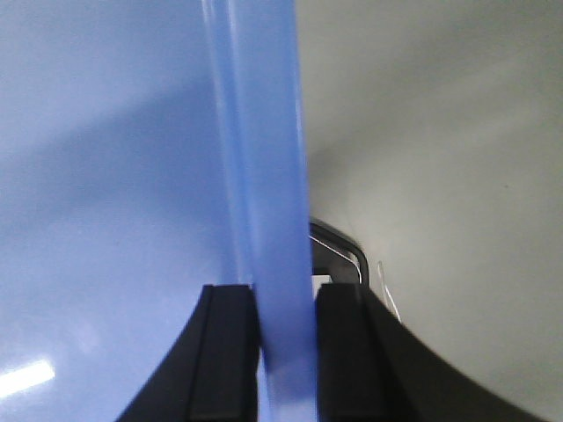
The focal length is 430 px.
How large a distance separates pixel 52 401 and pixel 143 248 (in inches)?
3.13

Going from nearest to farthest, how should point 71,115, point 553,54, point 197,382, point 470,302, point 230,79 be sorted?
point 197,382
point 230,79
point 71,115
point 470,302
point 553,54

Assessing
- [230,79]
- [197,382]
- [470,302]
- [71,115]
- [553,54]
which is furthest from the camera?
[553,54]

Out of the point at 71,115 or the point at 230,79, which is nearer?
the point at 230,79

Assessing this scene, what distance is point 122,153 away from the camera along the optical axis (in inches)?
5.72

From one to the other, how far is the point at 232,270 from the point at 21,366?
9.0 centimetres

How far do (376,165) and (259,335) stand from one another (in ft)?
3.057

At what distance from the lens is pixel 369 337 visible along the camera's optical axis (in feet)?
0.299

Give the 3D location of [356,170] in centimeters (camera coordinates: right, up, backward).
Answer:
(19.1, 6.6, -109.4)

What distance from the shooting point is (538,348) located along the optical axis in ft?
3.337

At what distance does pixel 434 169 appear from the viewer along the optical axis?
0.953 meters

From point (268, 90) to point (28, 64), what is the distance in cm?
9.4

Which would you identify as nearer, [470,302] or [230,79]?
[230,79]

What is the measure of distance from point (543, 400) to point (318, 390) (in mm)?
1302

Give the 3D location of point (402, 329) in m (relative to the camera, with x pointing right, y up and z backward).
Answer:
(0.025, -0.027, -0.090)

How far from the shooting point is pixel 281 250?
10.3cm

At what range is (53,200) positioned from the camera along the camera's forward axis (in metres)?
0.147

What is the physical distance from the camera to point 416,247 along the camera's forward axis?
3.445ft

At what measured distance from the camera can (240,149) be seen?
103 mm

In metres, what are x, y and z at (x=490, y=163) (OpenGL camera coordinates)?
(0.527, 0.084, -1.102)

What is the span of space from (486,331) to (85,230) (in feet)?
3.264

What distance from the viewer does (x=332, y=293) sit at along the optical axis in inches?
4.18

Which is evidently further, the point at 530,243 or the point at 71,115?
the point at 530,243
